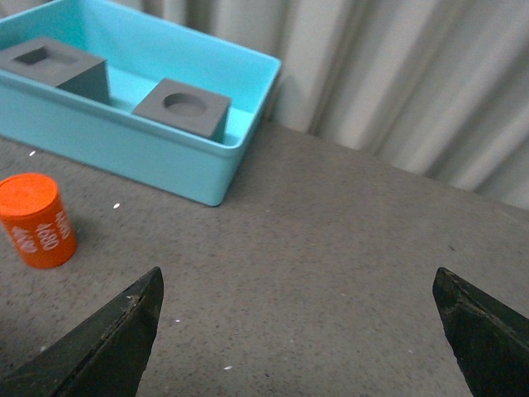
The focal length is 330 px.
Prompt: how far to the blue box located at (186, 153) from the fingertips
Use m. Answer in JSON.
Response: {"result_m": 0.261}

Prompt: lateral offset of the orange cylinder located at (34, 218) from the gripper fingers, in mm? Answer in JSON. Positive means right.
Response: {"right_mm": -186}

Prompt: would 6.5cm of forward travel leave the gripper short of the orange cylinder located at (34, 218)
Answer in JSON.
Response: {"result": true}

